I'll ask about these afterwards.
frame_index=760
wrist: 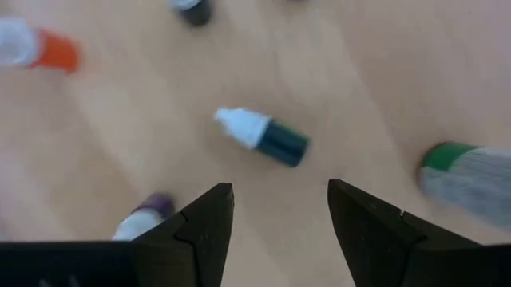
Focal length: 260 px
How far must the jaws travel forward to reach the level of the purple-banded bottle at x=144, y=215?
1.0 cm
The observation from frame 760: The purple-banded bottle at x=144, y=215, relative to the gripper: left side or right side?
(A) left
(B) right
(A) left
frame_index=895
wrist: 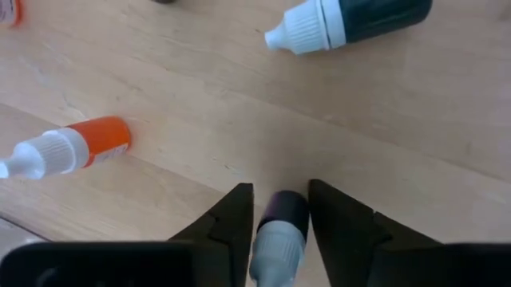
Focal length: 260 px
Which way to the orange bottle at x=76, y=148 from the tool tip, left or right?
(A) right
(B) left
(B) left
